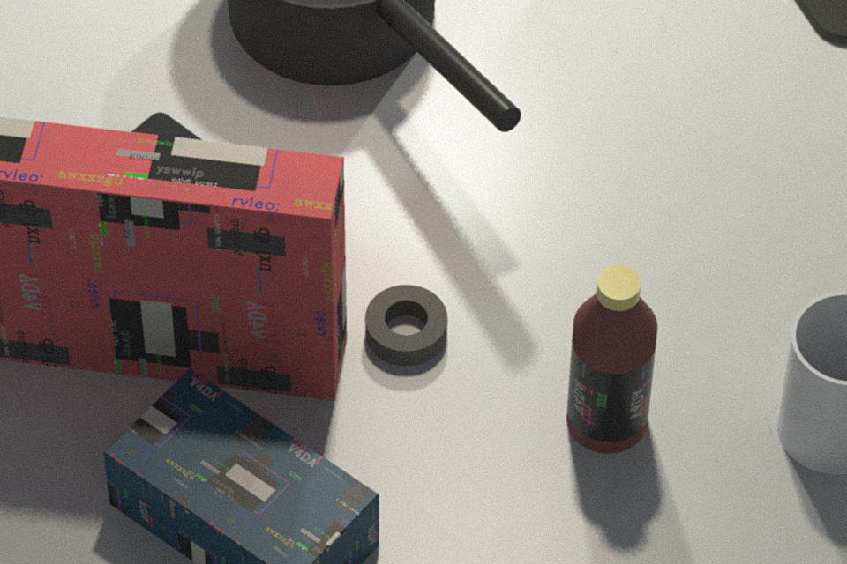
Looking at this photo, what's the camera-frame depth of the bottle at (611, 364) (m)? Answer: 2.39
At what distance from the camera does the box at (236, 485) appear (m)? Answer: 2.38
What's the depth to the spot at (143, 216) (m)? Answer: 2.36
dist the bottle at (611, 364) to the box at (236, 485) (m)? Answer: 0.27
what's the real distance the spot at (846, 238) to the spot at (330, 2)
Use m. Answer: 0.46
